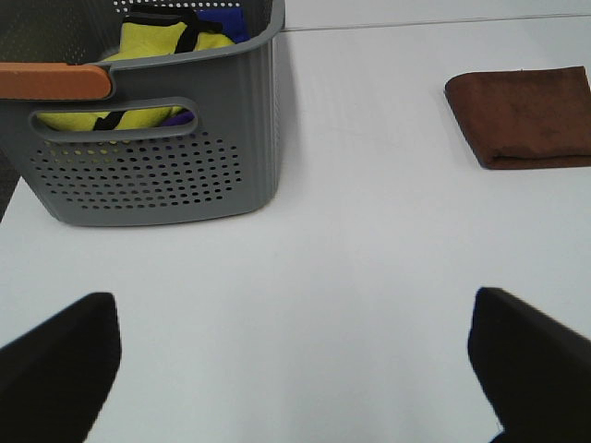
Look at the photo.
### Locate the orange handle with one point.
(55,81)

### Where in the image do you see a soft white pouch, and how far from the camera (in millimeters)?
I don't see a soft white pouch.

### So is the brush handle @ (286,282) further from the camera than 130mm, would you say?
I can't find the brush handle in this picture.

